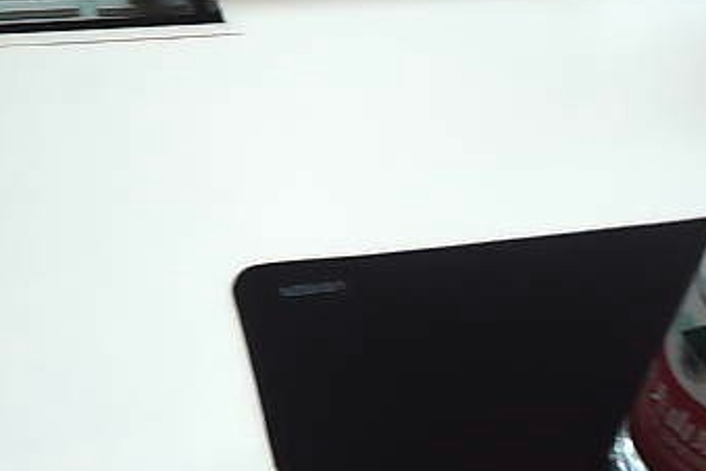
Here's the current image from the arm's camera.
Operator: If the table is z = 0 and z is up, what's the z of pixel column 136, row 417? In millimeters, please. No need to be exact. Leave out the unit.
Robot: 0
